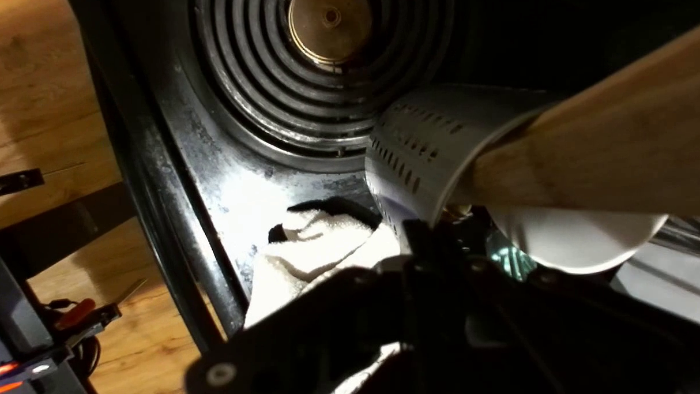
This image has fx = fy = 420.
**Question:** Report the depth value at the surface at (188,96). (in cm) Roughly is fine.
**Answer:** 33

**Question:** Report the depth value at the surface at (84,214). (in cm) Roughly is fine.
**Answer:** 77

**Question:** Report the depth value at the surface at (274,322). (in cm) Roughly is fine.
**Answer:** 10

**Question:** Report the depth value at the surface at (171,351). (in cm) Roughly is fine.
**Answer:** 136

**Question:** Report the depth value at the surface at (296,308). (in cm) Roughly is fine.
**Answer:** 11

